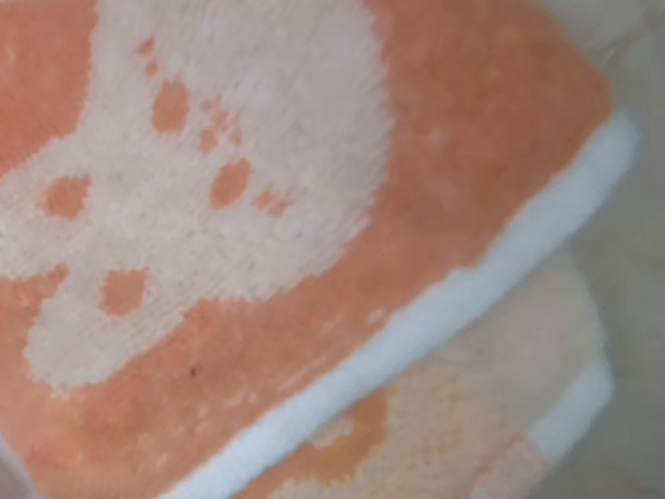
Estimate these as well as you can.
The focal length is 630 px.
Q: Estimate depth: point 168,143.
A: 9.3 cm.
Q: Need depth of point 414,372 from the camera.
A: 10.1 cm.
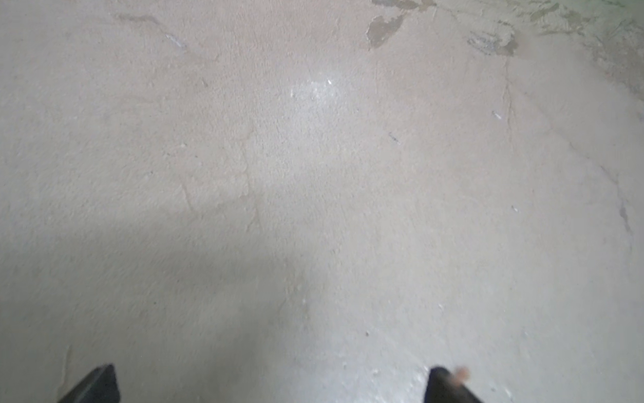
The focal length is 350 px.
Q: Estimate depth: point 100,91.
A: 12.7 cm.
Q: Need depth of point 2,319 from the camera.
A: 10.5 cm.
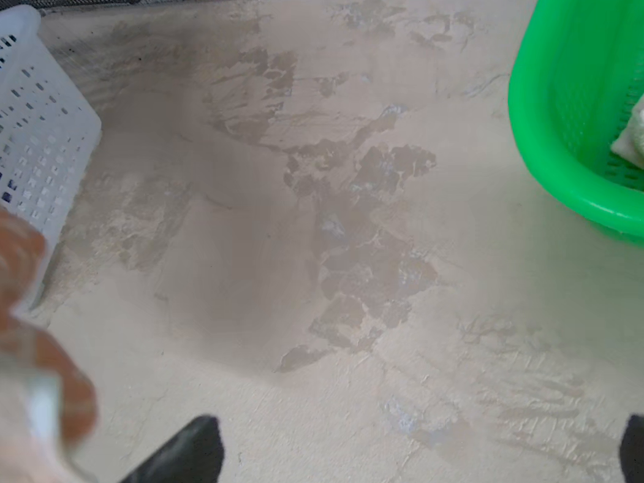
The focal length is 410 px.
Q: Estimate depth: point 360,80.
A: 35.7 cm.
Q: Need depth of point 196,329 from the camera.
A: 33.4 cm.
